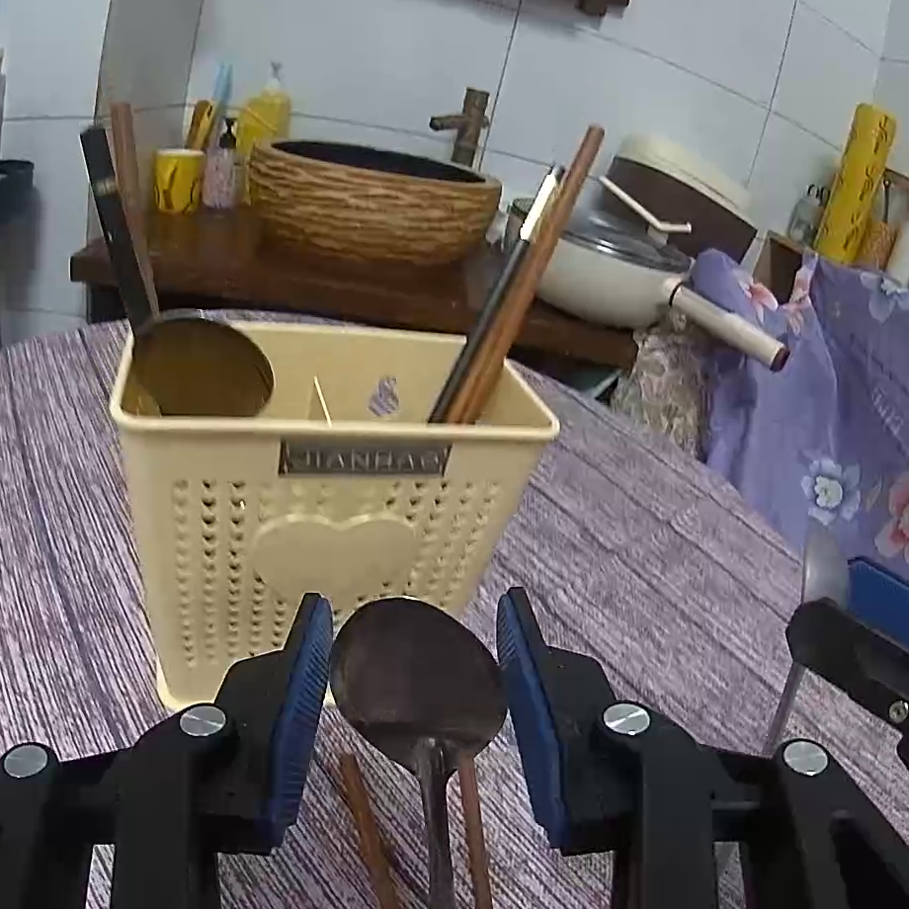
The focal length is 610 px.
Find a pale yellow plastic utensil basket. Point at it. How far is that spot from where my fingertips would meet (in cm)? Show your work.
Where the fingertips would meet: at (412, 609), depth ≈ 13.1 cm
Pale yellow plastic utensil basket: at (338, 494), depth ≈ 18.3 cm
Forward = object depth - fingertip depth = 18.3 - 13.1 = 5.2 cm
Right of the fingertips ≈ -2.3 cm
Down from the fingertips ≈ -2.2 cm
Straight-line distance = √(forward² + right² + down²) = √(5.2² + (-2.3)² + (-2.2)²) = 6.1 cm
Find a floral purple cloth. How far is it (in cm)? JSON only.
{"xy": [897, 436], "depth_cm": 74.5}
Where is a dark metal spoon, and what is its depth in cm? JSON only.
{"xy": [414, 682], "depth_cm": 11.4}
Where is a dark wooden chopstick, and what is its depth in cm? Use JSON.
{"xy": [371, 842], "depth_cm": 20.2}
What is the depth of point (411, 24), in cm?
90.9
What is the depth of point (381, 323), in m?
0.760
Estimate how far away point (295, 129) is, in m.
1.006
